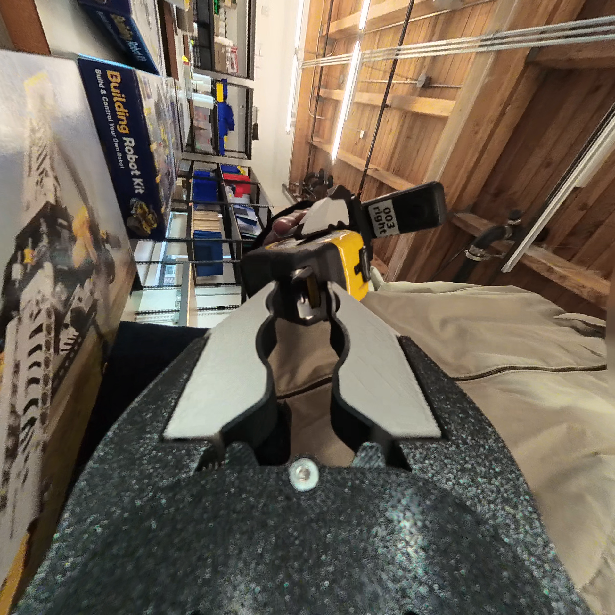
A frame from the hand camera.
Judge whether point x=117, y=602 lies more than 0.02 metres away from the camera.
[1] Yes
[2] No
[1] Yes
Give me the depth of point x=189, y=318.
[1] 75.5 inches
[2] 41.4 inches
[1] 75.5 inches
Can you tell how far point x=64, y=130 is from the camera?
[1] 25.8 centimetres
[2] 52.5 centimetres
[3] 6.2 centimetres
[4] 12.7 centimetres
[4] 12.7 centimetres
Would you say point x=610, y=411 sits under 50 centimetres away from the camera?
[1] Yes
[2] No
[1] Yes
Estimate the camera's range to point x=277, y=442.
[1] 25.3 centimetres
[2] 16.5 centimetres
[1] 25.3 centimetres
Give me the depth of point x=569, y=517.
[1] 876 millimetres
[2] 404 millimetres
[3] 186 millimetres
[3] 186 millimetres
